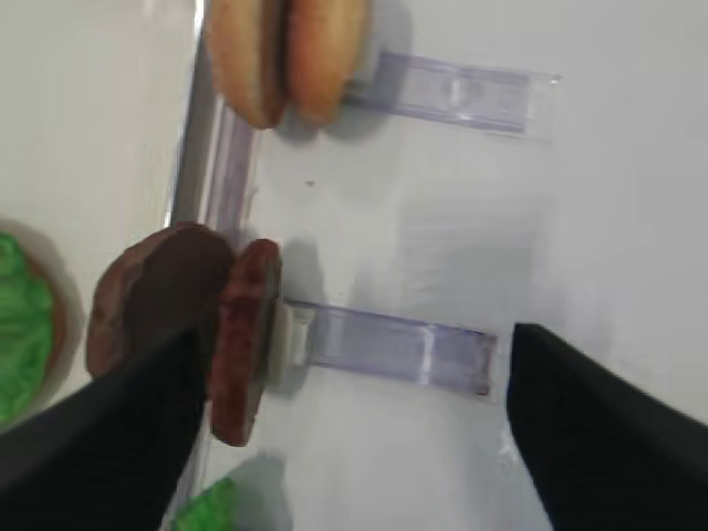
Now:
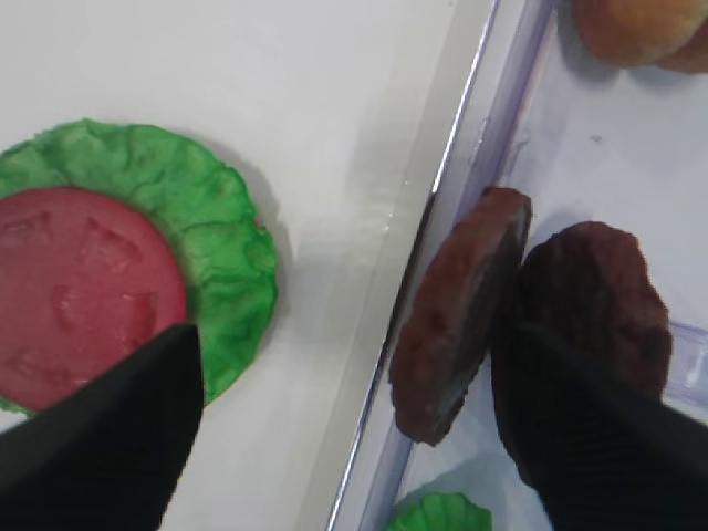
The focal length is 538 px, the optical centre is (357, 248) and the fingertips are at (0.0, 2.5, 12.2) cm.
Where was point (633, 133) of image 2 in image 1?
[338, 175]
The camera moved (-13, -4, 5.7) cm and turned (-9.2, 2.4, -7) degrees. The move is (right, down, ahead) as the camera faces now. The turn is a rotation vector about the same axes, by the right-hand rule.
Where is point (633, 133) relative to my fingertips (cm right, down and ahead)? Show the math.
Same point in image 1: (338, 175)
Lens distortion: small
Without the rotation = (338, 175) rotated by (9.2, -2.4, 7) degrees = (329, 81)
Shift in x = 329 - 633 = -304 px
Pixels from centre = 329 - 357 = -28 px
Depth = (focal length × move right - pixels from centre × move ahead) / shift = (538 × (-13) - (-28) × 5.7) / (-304) = (-6994 - (-159.6)) / (-304) = -6834.4 / (-304) = 22.5 cm
Right of the camera = (x - centre x) × depth / focal length = (633 - 357) × 22.5 / 538 = 11.5 cm
Down from the camera = (y - centre y) × depth / focal length = (133 - 248) × 22.5 / 538 = -4.8 cm
From the fingertips = (right, down, depth) - fingertips = (11.5, -4.8, 22.5) - (0.0, 2.5, 12.2) = (11.5, -7.3, 10.3) cm
Is that point where the fingertips would close? no
